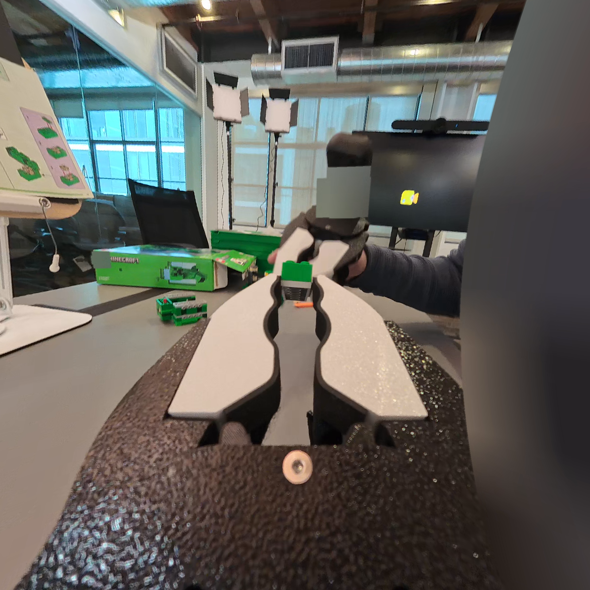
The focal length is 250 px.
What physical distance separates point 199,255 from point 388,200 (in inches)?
107.11

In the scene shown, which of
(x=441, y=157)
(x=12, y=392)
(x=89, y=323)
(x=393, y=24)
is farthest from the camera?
(x=393, y=24)

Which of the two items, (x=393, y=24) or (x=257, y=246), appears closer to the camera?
(x=257, y=246)

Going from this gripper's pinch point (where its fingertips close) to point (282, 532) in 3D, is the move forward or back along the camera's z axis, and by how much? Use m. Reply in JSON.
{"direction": "back", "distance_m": 0.103}

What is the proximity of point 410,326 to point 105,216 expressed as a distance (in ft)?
13.422

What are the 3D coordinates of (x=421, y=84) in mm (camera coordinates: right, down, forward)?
(1791, -2975, 3506)

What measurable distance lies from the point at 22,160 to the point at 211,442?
1.552 ft

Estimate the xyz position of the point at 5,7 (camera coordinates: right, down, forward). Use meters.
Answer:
(-3.427, -3.412, 2.935)

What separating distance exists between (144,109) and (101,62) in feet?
3.025

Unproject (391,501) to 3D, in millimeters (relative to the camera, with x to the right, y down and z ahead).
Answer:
(18, 38, 45)

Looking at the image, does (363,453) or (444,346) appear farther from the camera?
(444,346)

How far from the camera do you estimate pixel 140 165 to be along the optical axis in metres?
4.554

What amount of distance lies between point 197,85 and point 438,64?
10.858 feet

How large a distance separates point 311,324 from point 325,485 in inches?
15.37

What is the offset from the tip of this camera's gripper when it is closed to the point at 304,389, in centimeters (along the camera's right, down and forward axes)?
(0.9, 10.8, 11.5)

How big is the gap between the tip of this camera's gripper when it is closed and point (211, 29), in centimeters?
508.3

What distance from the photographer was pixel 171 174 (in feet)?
14.858

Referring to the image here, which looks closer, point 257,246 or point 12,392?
point 12,392

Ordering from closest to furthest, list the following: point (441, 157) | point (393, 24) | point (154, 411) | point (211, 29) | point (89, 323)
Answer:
point (154, 411)
point (89, 323)
point (441, 157)
point (393, 24)
point (211, 29)

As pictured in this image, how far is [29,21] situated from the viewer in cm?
315.7

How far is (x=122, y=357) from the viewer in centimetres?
28.9

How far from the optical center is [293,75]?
123.11 inches

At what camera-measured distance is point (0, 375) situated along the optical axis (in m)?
0.242

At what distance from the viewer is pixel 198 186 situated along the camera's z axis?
426.6 centimetres

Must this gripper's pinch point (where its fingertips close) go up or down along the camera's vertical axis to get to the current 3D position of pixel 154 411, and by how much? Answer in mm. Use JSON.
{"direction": "down", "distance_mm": 39}

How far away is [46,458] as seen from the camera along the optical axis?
166 millimetres

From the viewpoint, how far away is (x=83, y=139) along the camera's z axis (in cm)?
437.6
